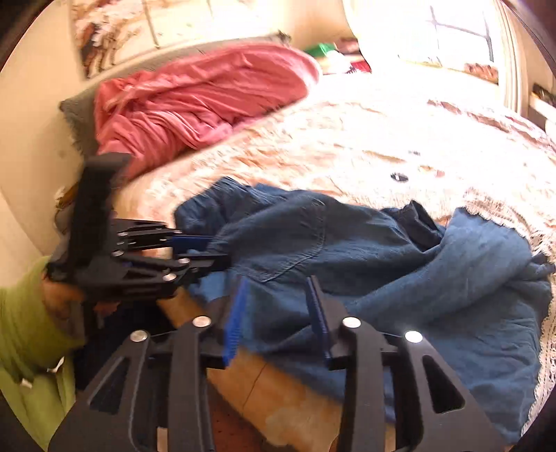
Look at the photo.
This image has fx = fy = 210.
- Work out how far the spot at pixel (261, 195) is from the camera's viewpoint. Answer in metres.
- 0.228m
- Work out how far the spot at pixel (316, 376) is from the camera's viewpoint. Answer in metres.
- 0.109m
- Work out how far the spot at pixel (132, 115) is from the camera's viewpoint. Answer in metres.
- 0.526m
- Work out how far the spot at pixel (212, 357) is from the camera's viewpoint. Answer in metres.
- 0.063m
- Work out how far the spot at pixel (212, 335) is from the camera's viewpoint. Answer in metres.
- 0.074m
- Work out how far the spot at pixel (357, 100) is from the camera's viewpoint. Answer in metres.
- 0.681m
